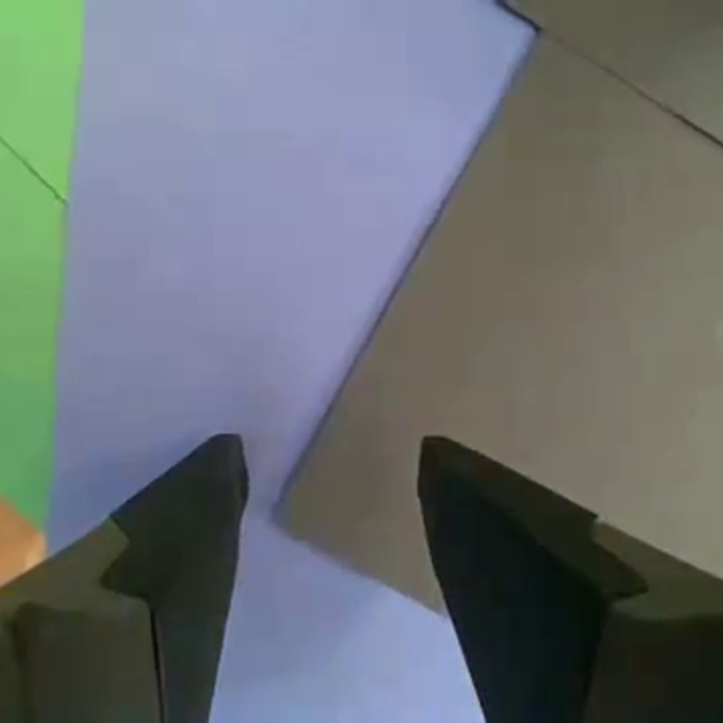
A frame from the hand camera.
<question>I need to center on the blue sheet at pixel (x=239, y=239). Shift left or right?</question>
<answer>left</answer>
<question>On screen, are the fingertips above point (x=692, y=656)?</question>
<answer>yes</answer>
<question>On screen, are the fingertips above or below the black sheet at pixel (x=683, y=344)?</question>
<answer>below</answer>
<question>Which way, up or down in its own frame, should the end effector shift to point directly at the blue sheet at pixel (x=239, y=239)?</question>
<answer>up</answer>
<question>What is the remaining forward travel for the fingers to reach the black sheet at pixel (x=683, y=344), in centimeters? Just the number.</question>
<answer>4.5</answer>
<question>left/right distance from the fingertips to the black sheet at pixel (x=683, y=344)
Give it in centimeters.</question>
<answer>right: 8.3</answer>
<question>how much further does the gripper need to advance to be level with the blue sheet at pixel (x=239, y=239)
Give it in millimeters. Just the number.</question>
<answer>12</answer>
